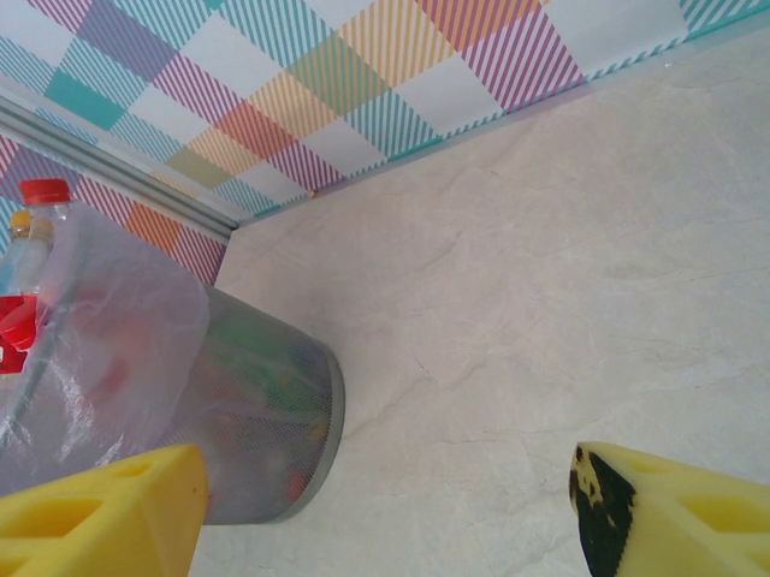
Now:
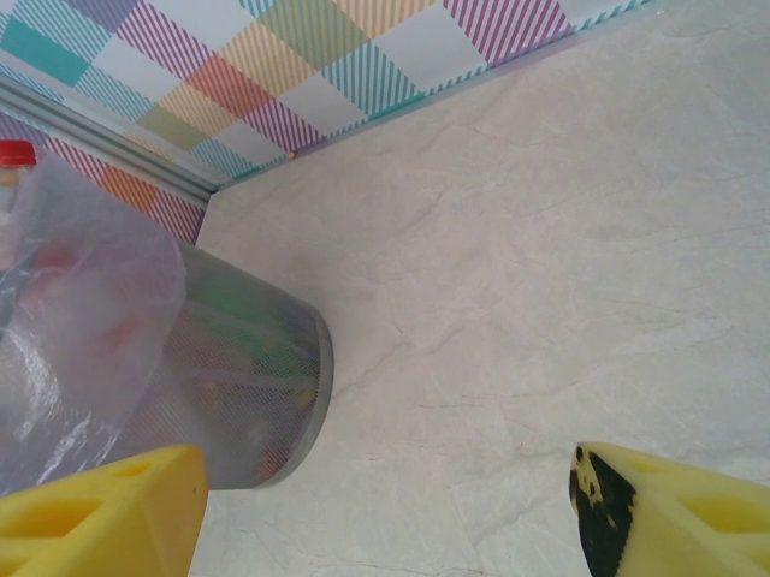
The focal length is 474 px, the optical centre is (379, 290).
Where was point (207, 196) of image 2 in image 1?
[229, 232]
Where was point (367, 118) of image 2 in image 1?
[386, 159]
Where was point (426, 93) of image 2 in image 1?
[444, 136]
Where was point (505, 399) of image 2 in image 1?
[528, 435]
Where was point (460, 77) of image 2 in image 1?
[476, 122]
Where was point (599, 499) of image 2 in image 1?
on the gripper
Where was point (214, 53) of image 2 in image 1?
[243, 100]
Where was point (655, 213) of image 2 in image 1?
[671, 253]
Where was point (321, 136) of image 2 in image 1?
[341, 176]
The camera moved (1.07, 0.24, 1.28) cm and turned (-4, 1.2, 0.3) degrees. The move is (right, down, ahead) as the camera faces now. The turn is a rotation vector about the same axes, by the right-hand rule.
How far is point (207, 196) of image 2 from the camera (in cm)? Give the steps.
In image 1: (229, 232)
Lens distortion: small
With the camera's turn undone = (229, 232) rotated by (4, -1.2, -0.3) degrees = (216, 198)
Shift in x = 216 − 207 = 9 px, too small to triangulate
Depth by eye ≈ 89.0 cm
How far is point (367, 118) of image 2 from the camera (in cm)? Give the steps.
In image 1: (386, 159)
Lens distortion: small
With the camera's turn undone = (386, 159) rotated by (4, -1.2, -0.3) degrees = (375, 123)
Shift in x = 375 − 367 = 8 px, too small to triangulate
Depth by eye ≈ 61.3 cm
